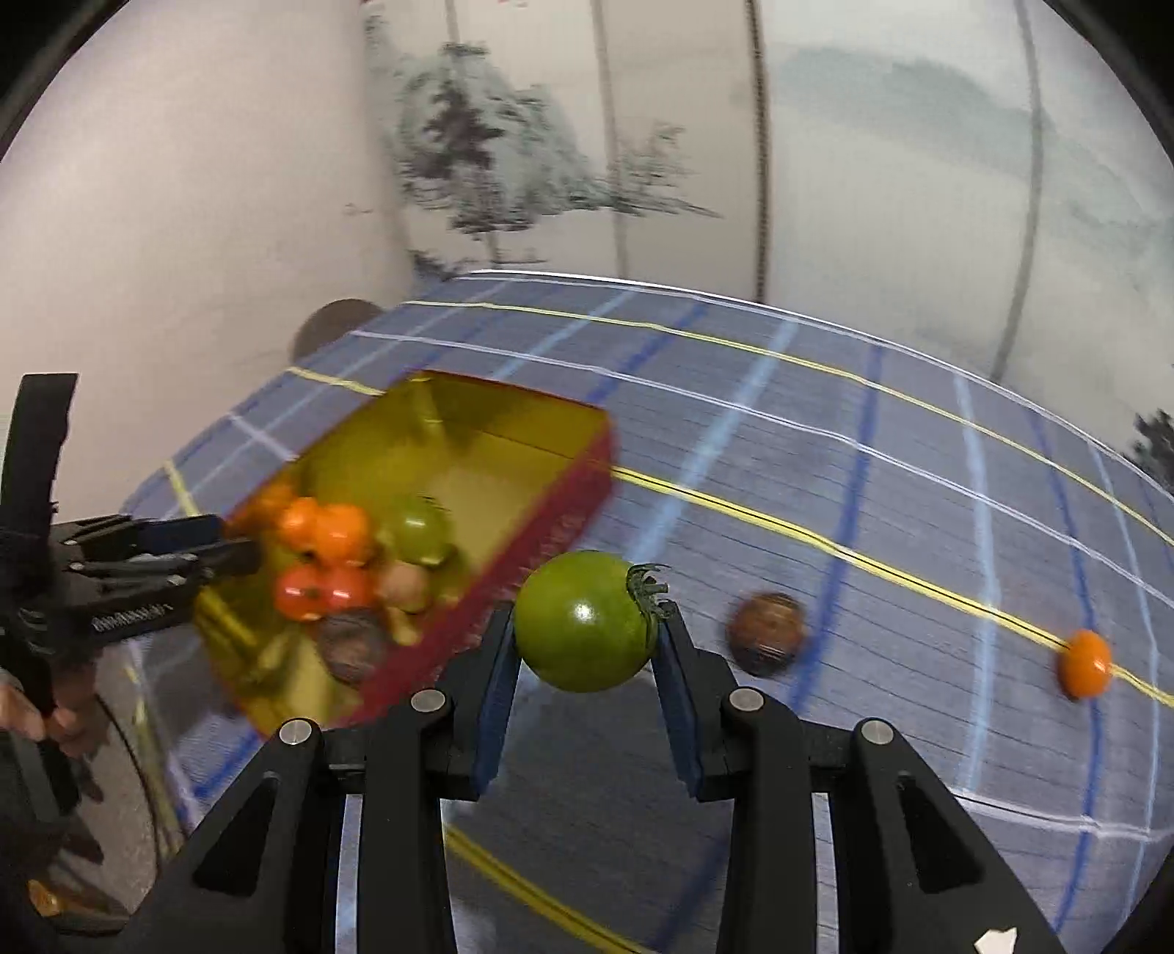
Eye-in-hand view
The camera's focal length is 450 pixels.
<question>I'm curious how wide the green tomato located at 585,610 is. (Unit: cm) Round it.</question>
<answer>3 cm</answer>
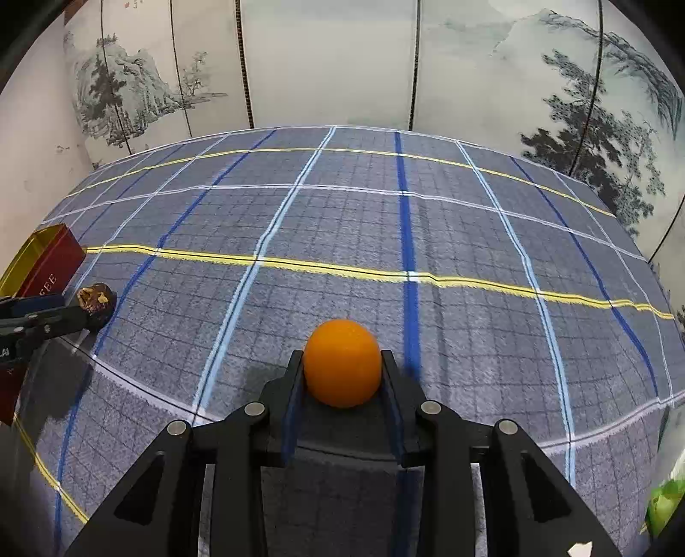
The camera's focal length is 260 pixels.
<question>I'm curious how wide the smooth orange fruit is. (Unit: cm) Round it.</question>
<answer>3 cm</answer>
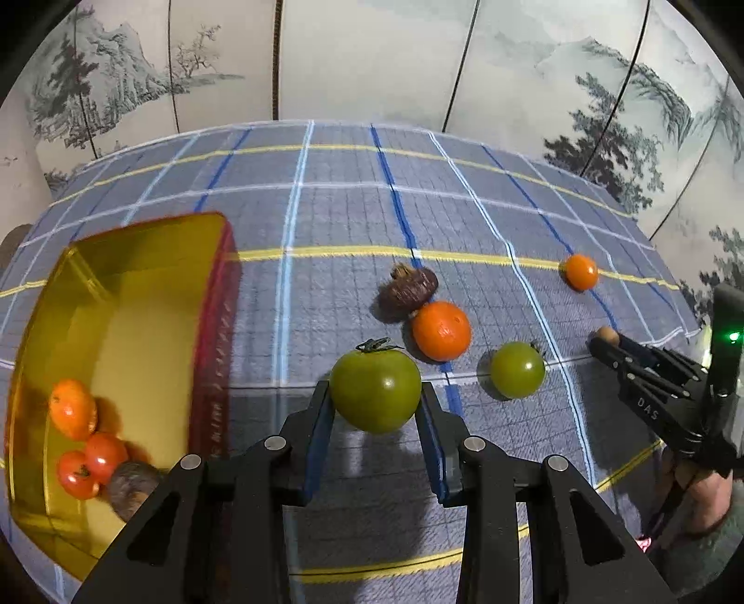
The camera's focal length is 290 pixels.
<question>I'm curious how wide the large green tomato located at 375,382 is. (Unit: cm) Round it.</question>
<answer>4 cm</answer>
